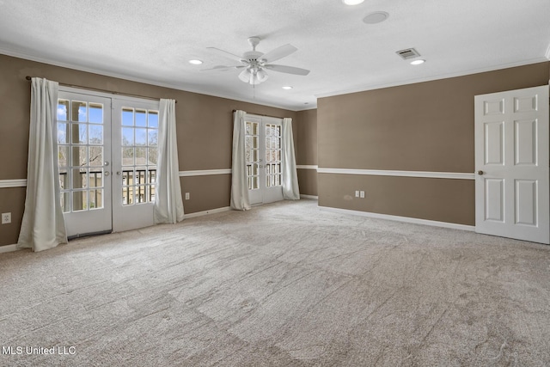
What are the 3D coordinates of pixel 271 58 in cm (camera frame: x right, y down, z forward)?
(-3, -133, 312)

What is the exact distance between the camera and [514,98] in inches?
156

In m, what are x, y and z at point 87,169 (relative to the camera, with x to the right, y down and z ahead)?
(-2.77, -0.20, 4.34)

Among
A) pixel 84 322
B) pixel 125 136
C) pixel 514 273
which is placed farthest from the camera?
pixel 125 136

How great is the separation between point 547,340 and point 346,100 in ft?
16.0

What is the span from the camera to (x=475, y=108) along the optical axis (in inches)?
170

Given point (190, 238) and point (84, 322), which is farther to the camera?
point (190, 238)

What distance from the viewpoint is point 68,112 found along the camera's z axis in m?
4.12

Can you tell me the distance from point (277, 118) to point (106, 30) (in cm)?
493

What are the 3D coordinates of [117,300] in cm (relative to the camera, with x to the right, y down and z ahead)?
(-128, 95, 239)

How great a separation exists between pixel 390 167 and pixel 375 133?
690 mm

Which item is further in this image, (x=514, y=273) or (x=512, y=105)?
(x=512, y=105)

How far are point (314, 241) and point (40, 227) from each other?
3528mm

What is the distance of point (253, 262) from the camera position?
3.23 m

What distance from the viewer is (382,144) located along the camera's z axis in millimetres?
5480

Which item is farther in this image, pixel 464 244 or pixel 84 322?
pixel 464 244

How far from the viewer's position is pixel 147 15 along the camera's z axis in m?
2.74

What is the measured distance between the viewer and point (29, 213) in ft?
12.2

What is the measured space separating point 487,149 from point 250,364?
14.4ft

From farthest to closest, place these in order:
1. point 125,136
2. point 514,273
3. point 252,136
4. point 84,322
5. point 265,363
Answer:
point 252,136 > point 125,136 > point 514,273 > point 84,322 > point 265,363

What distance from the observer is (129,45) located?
346 cm

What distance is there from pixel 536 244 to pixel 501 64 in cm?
252

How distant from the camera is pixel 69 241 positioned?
13.5ft
